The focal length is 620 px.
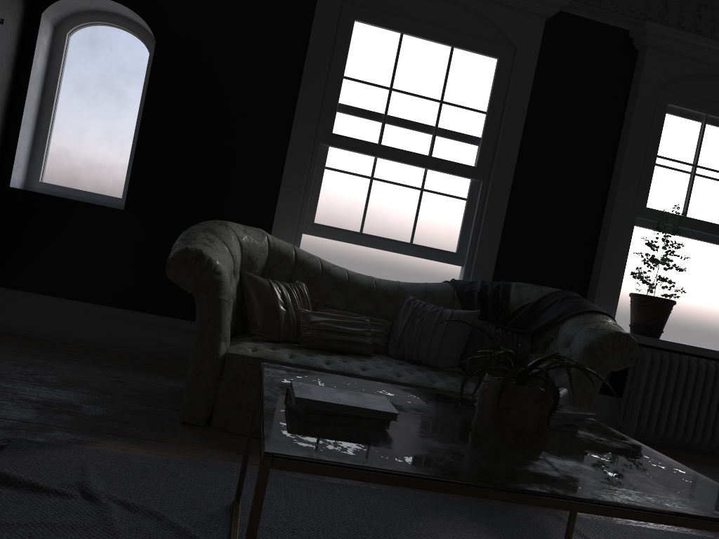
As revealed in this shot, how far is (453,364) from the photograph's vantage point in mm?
4098

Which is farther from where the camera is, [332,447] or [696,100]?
[696,100]

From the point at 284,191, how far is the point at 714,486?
3.62 metres

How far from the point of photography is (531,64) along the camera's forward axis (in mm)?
5090

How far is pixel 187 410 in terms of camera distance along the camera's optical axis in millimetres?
3314

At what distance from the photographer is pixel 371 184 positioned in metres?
5.04

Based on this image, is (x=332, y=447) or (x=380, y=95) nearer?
(x=332, y=447)

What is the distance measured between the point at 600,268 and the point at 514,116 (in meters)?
1.48

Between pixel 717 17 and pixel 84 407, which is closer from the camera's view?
pixel 84 407

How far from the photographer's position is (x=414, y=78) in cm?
500

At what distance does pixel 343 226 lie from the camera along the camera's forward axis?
5029mm

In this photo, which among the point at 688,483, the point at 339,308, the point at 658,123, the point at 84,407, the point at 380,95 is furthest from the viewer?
the point at 658,123

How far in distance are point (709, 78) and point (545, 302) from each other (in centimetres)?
282

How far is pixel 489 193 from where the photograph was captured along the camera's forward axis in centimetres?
509

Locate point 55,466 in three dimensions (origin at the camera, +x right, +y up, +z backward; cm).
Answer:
(-119, -72, -244)

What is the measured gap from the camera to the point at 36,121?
4.90 meters

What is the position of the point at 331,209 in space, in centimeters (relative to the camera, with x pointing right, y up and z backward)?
(-23, 58, -501)

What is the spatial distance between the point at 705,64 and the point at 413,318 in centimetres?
352

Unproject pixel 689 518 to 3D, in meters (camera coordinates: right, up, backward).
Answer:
(0.83, -0.59, -1.56)

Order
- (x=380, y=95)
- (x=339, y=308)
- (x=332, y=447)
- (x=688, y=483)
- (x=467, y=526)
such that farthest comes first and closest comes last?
(x=380, y=95) > (x=339, y=308) > (x=467, y=526) > (x=688, y=483) > (x=332, y=447)

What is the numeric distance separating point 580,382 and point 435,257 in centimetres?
181

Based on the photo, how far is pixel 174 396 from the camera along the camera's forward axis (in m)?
3.83

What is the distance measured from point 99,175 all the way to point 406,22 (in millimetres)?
2767
